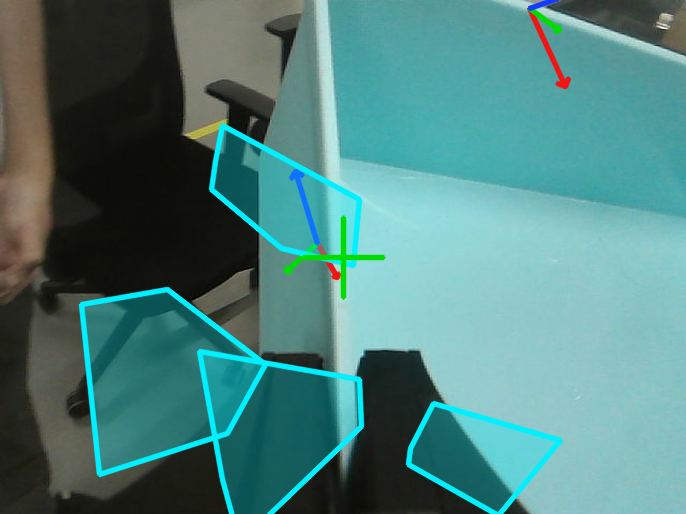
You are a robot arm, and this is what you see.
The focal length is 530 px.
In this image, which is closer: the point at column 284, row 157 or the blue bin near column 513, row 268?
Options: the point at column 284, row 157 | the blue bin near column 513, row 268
the point at column 284, row 157
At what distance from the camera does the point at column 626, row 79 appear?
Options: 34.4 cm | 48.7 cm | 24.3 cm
24.3 cm
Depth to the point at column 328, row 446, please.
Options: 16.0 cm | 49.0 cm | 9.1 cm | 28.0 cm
9.1 cm
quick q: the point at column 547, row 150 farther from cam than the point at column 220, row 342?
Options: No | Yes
No
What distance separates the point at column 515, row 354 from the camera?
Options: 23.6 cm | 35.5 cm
23.6 cm
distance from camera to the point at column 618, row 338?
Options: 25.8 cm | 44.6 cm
25.8 cm
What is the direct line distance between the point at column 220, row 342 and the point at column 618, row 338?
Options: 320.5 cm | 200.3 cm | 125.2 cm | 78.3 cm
125.2 cm
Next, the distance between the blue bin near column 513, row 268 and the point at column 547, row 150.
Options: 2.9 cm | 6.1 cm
6.1 cm
